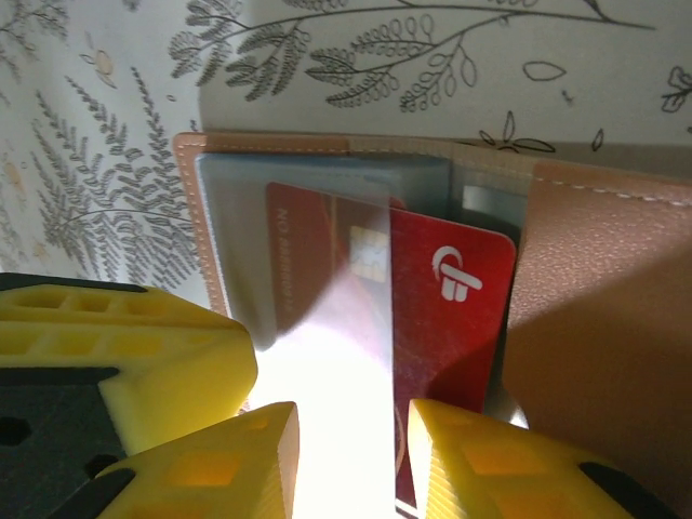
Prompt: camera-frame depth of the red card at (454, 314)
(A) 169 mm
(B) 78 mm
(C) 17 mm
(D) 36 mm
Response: B

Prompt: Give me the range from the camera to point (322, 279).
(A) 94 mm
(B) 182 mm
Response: A

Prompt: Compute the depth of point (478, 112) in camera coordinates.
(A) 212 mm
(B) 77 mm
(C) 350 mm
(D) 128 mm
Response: B

